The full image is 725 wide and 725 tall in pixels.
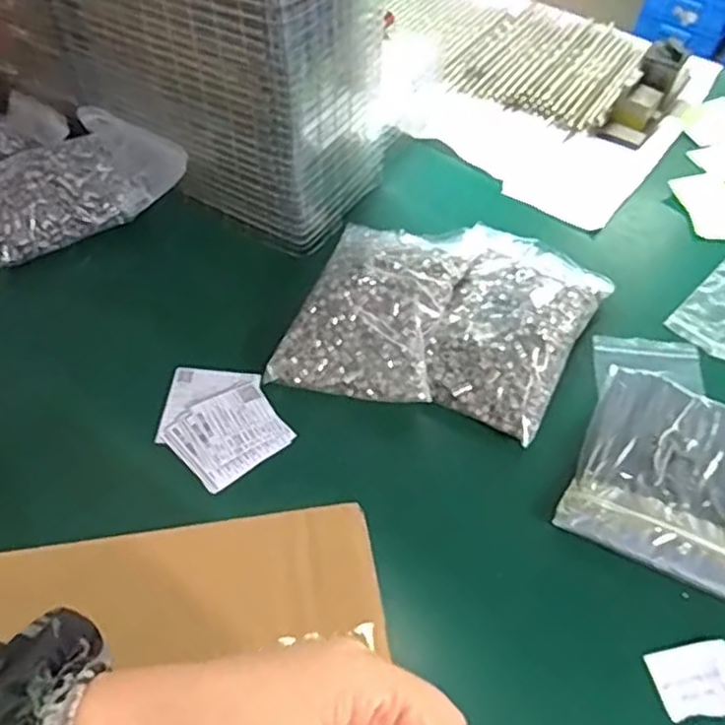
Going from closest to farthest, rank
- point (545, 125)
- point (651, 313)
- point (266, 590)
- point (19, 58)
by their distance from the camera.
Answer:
point (266, 590) < point (651, 313) < point (19, 58) < point (545, 125)

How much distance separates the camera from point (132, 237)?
0.780 meters

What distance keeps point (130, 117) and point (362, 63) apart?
0.870ft

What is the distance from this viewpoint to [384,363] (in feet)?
2.031

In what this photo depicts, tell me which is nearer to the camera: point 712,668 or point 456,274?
point 712,668

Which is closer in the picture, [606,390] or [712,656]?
[712,656]

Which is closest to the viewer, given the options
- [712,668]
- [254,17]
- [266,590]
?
[266,590]

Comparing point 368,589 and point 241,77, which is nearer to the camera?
point 368,589

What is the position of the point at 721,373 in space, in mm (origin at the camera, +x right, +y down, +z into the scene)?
(343, 11, 676)

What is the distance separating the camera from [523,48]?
3.307ft

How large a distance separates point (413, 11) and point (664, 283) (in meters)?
0.613

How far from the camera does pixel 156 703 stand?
0.638ft

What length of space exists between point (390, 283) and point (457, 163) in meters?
0.278

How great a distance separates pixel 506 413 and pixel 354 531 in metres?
0.292

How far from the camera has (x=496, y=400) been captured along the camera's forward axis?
614 millimetres

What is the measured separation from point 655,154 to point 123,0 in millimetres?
646

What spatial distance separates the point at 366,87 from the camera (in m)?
0.738

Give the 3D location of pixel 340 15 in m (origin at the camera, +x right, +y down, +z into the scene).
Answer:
(-0.020, -0.308, 0.627)

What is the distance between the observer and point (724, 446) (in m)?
0.607

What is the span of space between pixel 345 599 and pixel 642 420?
15.30 inches

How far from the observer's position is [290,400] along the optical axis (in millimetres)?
638

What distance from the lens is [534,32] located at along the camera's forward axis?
1.032 m

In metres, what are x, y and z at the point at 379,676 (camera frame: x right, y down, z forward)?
(0.005, 0.095, 0.214)
